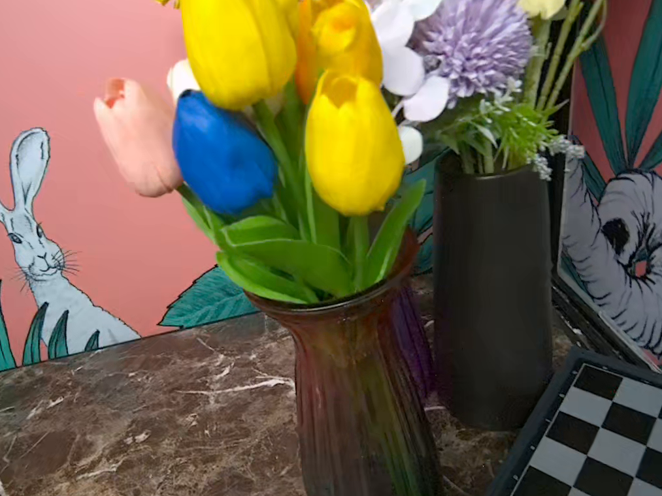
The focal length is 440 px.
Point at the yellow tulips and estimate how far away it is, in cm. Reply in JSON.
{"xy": [236, 4], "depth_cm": 13.8}
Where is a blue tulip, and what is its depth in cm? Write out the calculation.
Position in the image: (223, 154)
Opposite edges: (185, 181), (247, 125)
Size in the image = sqrt((247 - 185)^2 + (181 - 125)^2) = 84 px
True size: about 3.2 cm
Depth = focal length * true size / size in the image = 440 * 3.2 / 84 = 16.8 cm
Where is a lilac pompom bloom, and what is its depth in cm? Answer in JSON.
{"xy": [472, 30], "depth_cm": 19.9}
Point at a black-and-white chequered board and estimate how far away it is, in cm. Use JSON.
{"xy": [632, 480], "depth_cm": 28.5}
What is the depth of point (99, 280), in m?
0.622
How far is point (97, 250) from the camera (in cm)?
60.1
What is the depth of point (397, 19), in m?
0.194
